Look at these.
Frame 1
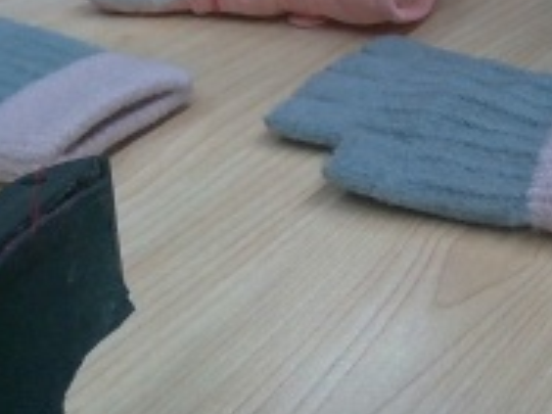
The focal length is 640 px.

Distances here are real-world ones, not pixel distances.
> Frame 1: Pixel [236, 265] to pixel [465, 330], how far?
My estimate is 6.9 centimeters.
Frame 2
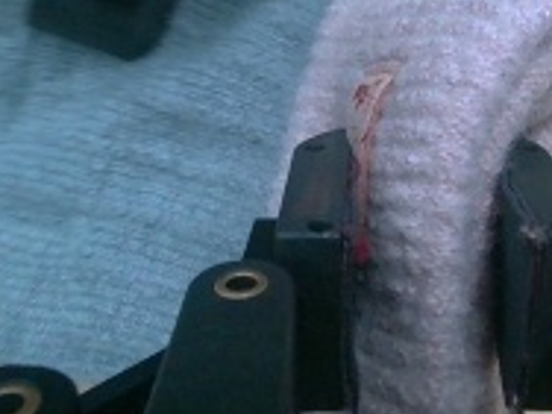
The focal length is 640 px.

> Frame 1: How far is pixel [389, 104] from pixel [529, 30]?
About 11.2 centimeters.
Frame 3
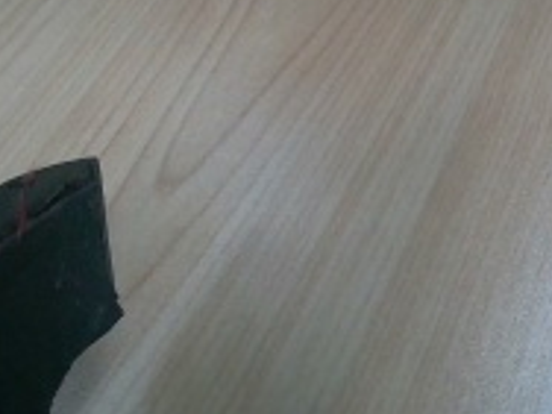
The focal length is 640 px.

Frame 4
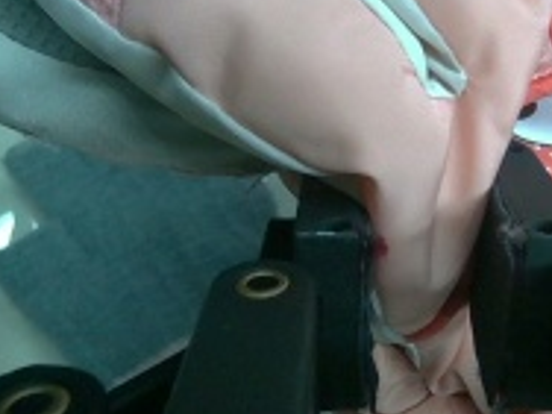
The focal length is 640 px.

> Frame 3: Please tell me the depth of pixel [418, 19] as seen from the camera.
About 13.9 centimeters from the camera.
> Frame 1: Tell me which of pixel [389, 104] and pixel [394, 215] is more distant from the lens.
Pixel [389, 104].
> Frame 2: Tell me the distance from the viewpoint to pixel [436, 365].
Roughly 8.4 centimeters from the viewpoint.
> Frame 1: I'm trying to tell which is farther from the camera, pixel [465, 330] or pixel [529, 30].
Pixel [529, 30] sits farther back.
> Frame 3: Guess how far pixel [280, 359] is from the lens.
Roughly 10.9 centimeters.
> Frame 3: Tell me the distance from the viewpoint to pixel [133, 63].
14.4 centimeters from the camera.
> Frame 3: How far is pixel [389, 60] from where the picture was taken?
Around 13.4 centimeters.
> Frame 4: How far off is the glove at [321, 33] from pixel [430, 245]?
roughly 3.3 centimeters
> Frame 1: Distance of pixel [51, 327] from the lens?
Pixel [51, 327] sits about 8.1 centimeters away.
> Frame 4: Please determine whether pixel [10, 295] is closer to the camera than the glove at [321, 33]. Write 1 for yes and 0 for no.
0
